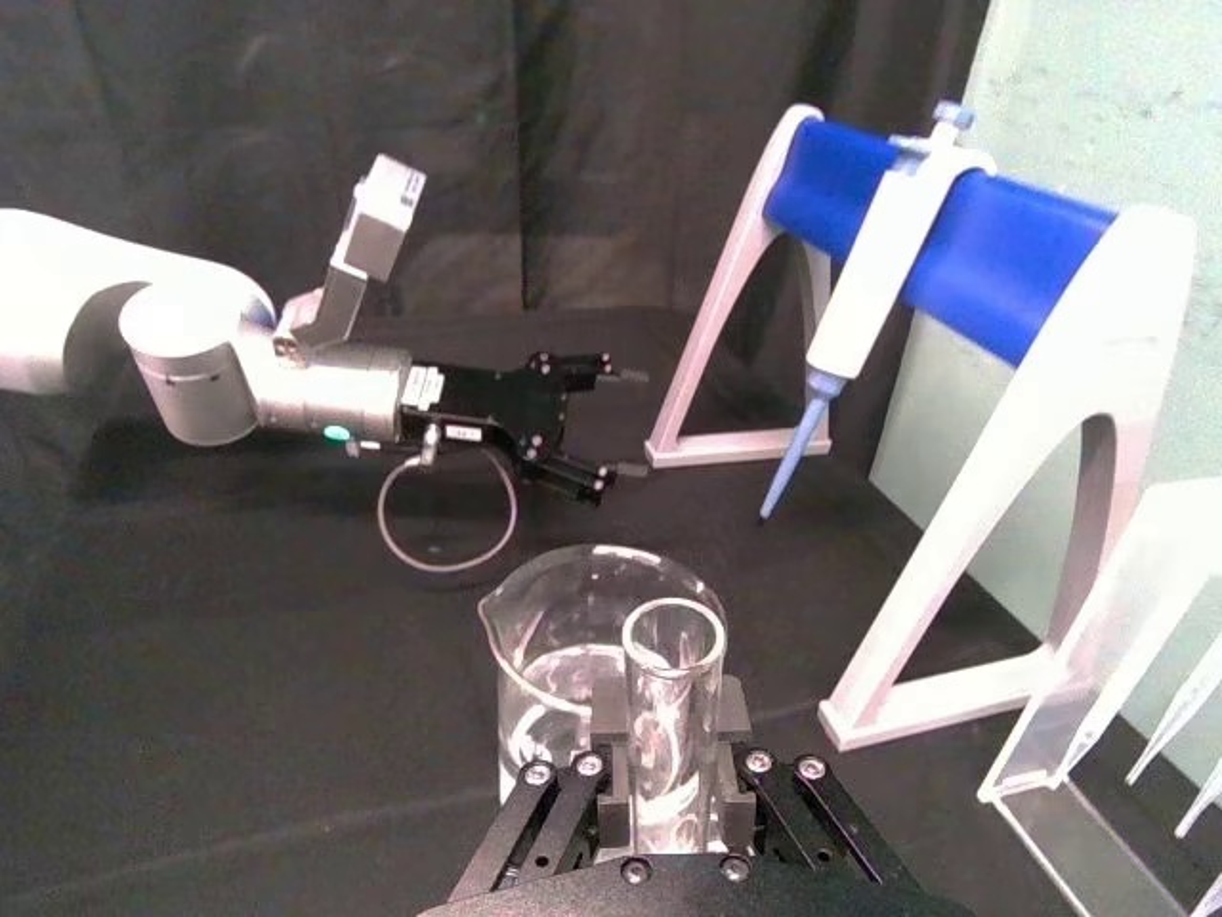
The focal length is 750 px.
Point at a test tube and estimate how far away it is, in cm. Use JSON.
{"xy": [673, 635], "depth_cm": 14.3}
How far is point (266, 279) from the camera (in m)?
0.795
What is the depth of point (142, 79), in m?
0.673
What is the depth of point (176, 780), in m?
0.352
